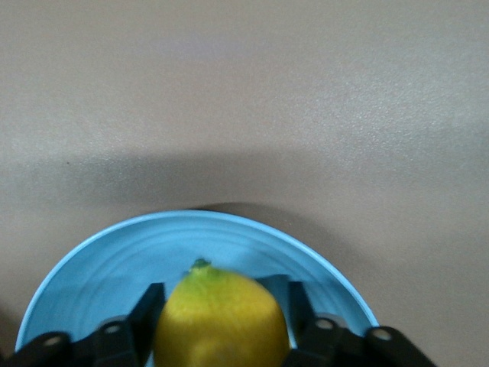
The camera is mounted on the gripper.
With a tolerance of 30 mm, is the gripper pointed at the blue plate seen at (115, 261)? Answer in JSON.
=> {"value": false}
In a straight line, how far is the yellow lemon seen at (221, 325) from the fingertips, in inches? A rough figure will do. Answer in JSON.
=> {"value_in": 2}
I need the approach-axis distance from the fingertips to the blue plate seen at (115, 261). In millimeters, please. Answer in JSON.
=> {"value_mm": 6}
